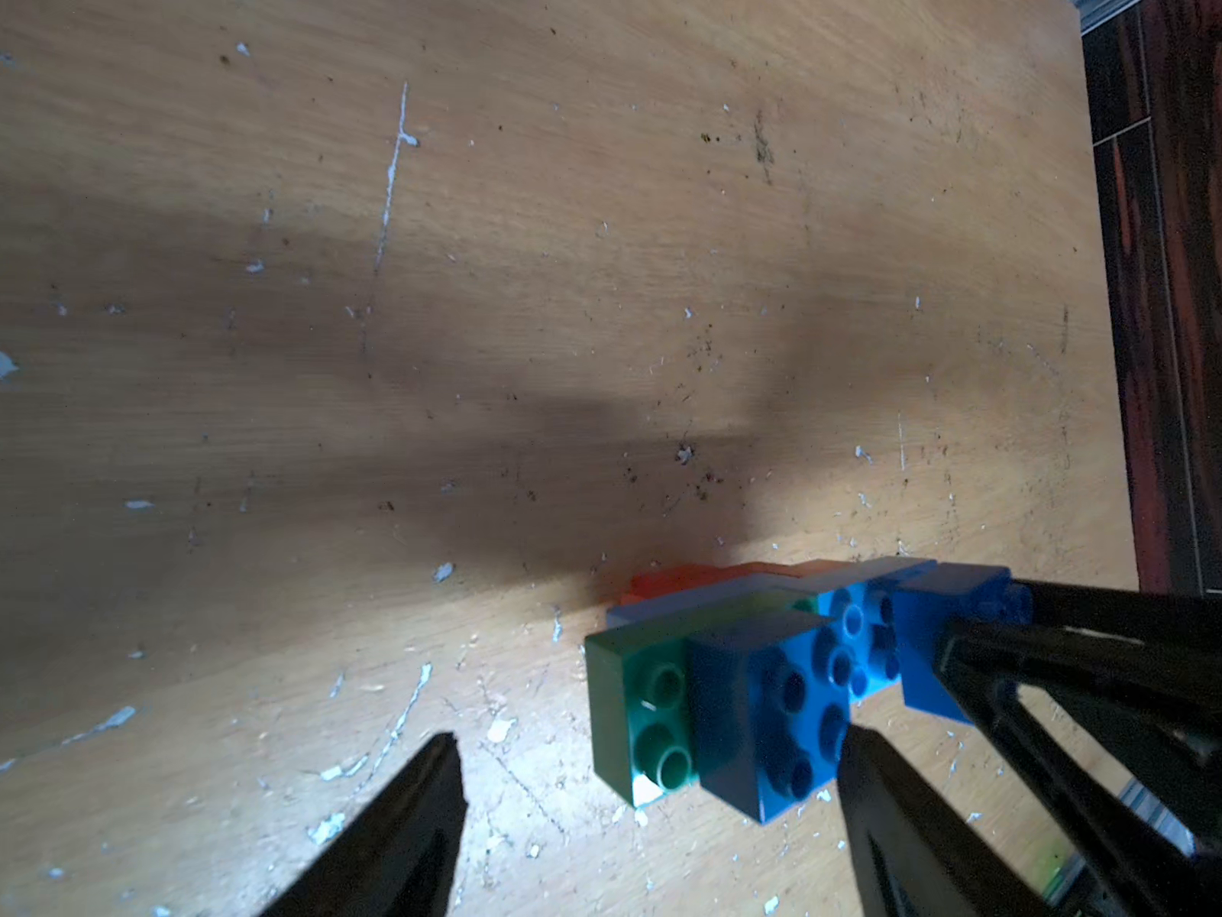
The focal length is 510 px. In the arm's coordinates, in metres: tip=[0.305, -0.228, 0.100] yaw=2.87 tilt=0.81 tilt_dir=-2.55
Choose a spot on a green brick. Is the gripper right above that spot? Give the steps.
Green brick: at (642, 715)
Spot straight below the gripper: (619, 740)
Error right in the picture ≈ 0.004 m
Error up in the picture ≈ 0.004 m
Picture right, in the arm's axes = (cos(yaw), sin(yaw)) = (cos(2.87), sin(2.87)) = (-0.963, 0.268)
Picture up, in the arm's axes = (-sin(yaw), cos(yaw)) = (-0.268, -0.963)
Move = error right × picture right + error up × picture up = 0.004 × (-0.963, 0.268) + 0.004 × (-0.268, -0.963) = (-0.005, -0.003) m
New position = tip + move = (0.305, -0.228) + (-0.005, -0.003) = (0.300, -0.231) m
Distance to move = √((-0.005)² + (-0.003)²) = 0.006 m
Lined up (within 0.02 m)? 0.006 < 0.02, so yes
